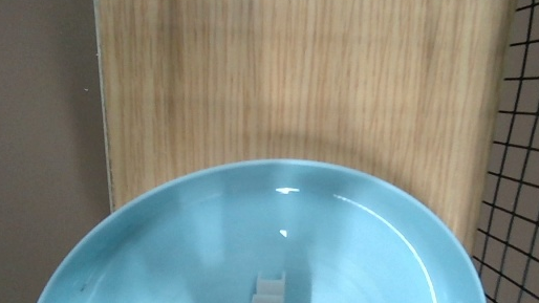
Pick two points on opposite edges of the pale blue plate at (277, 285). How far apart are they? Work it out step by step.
Actual span: about 16.0 cm
Edges: (45, 288), (480, 284)
Apparent span = sqrt((480 - 45)^2 + (288 - 284)^2) = 435 px
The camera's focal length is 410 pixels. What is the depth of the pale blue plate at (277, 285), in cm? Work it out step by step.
Depth = focal length * actual span / apparent span = 410 * 16.0 / 435 = 15.1 cm
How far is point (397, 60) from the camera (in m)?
0.153
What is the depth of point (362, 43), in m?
0.149
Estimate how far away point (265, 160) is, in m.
0.135
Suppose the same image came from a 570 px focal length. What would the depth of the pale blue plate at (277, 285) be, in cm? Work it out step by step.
Depth = focal length * actual span / apparent span = 570 * 16.0 / 435 = 21.0 cm
